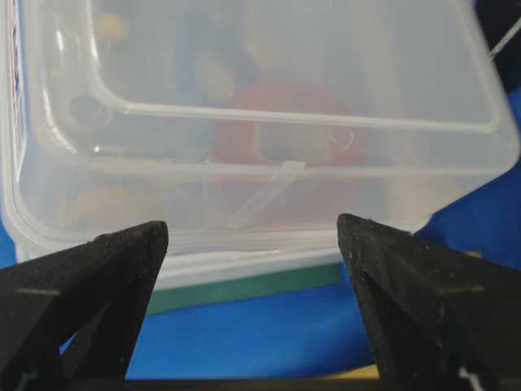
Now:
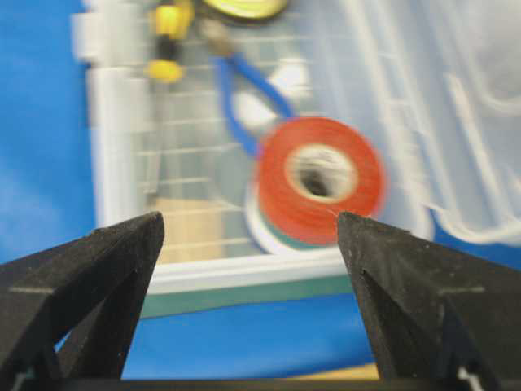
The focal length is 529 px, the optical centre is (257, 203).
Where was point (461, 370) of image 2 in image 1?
on the gripper
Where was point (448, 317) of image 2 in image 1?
on the gripper
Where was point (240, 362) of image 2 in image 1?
out of view
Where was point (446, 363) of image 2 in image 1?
on the gripper
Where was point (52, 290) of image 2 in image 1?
on the gripper
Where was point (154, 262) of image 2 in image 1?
on the gripper
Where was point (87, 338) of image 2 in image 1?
on the gripper
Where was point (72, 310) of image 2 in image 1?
on the gripper
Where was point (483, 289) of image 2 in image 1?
on the gripper
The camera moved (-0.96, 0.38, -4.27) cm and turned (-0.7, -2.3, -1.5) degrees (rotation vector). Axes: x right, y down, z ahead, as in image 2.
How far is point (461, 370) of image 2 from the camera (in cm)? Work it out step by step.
Same point in image 1: it moves with the camera, so can't triangulate
Depth ≈ 8.2 cm
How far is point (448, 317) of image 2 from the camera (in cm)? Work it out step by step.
Same point in image 1: it moves with the camera, so can't triangulate
Depth ≈ 8.5 cm
